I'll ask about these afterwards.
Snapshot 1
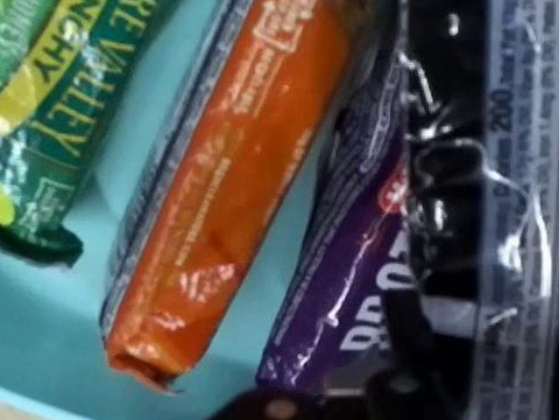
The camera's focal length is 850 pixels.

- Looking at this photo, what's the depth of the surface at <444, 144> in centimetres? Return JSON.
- {"value_cm": 13.4}
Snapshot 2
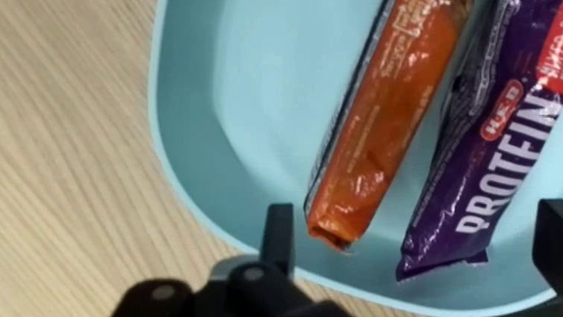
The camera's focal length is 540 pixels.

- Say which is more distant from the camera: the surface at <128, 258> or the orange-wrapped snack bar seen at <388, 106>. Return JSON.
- {"value": "surface at <128, 258>"}
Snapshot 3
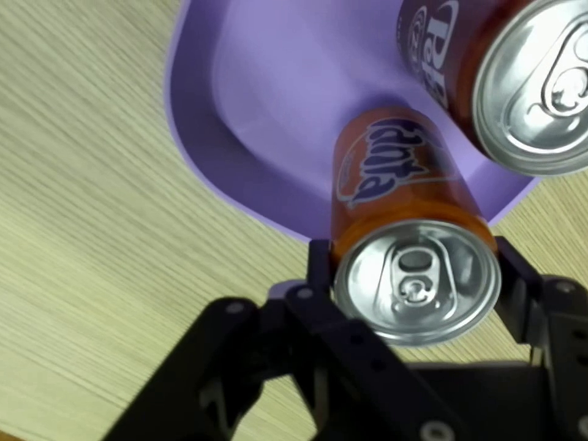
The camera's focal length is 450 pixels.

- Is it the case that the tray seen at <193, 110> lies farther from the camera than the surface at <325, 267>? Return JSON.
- {"value": true}
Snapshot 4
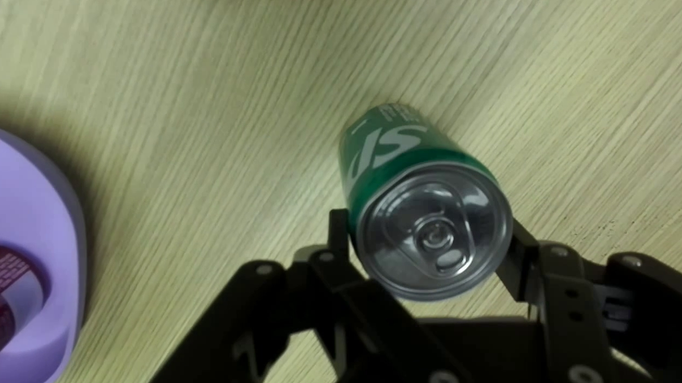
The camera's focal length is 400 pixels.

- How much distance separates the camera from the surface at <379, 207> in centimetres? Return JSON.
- {"value_cm": 14.0}
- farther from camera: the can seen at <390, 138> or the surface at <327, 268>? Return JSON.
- {"value": "can seen at <390, 138>"}
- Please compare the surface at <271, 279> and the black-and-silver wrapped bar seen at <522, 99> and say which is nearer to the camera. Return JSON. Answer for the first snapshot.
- {"value": "black-and-silver wrapped bar seen at <522, 99>"}
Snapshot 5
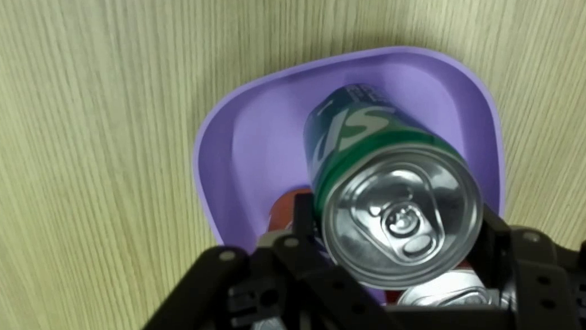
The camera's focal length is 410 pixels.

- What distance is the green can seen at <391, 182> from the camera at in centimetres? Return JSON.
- {"value_cm": 13.7}
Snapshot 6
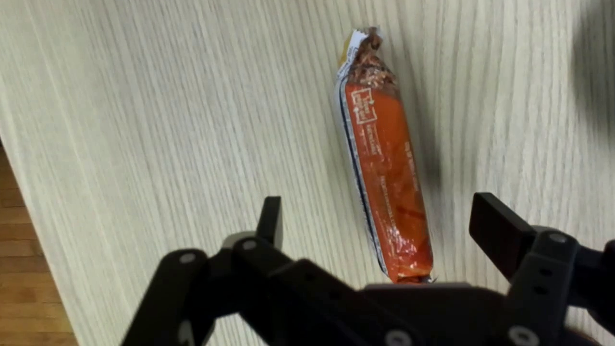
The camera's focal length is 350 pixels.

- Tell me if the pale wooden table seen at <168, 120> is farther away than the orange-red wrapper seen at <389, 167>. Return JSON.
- {"value": true}
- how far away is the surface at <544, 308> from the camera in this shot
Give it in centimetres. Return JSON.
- {"value_cm": 7.6}
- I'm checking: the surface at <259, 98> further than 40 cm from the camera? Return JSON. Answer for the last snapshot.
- {"value": false}
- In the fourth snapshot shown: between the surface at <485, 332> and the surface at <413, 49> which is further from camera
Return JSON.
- {"value": "surface at <413, 49>"}
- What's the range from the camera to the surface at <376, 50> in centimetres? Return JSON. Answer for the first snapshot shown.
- {"value_cm": 19.6}
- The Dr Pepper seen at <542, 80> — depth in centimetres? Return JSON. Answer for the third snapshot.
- {"value_cm": 11.6}
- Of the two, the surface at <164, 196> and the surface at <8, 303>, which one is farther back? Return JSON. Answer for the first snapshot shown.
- {"value": "surface at <8, 303>"}
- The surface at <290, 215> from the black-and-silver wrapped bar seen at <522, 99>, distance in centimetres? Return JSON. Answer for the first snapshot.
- {"value_cm": 10.5}
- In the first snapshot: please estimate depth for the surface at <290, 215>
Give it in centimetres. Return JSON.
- {"value_cm": 22.8}
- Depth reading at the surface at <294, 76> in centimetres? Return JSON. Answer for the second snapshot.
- {"value_cm": 22.7}
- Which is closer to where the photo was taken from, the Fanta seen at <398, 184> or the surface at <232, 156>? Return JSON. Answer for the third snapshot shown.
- {"value": "Fanta seen at <398, 184>"}
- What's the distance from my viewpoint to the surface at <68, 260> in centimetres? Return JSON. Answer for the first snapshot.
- {"value_cm": 20.4}
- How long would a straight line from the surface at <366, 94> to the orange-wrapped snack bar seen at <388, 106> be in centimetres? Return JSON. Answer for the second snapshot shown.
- {"value_cm": 0.8}
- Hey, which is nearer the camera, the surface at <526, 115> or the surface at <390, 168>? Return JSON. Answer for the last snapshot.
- {"value": "surface at <390, 168>"}
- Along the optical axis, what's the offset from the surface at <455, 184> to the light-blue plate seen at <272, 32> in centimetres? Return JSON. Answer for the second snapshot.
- {"value_cm": 3.3}
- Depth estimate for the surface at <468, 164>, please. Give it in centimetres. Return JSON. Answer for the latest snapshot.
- {"value_cm": 18.7}
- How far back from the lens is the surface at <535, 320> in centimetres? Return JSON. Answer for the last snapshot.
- {"value_cm": 7.2}
